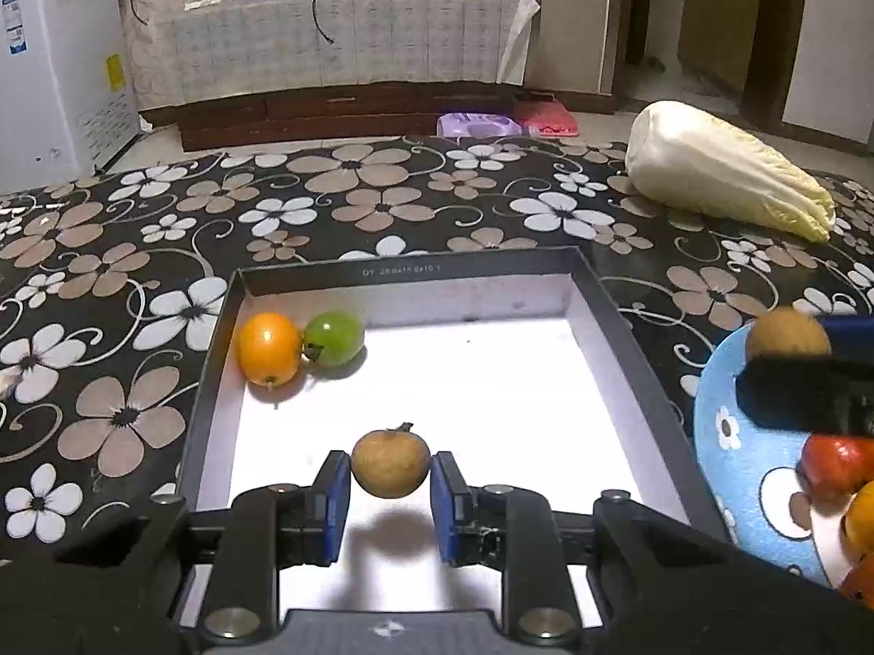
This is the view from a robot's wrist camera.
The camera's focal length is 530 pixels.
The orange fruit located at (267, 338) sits 23.4 centimetres from the camera.
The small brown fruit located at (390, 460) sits 15.1 centimetres from the camera.
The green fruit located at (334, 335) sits 24.5 centimetres from the camera.
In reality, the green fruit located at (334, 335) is 2.8 centimetres wide.
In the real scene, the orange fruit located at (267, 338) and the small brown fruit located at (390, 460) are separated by 10.6 centimetres, point to point.
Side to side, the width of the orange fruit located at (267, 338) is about 2.9 centimetres.
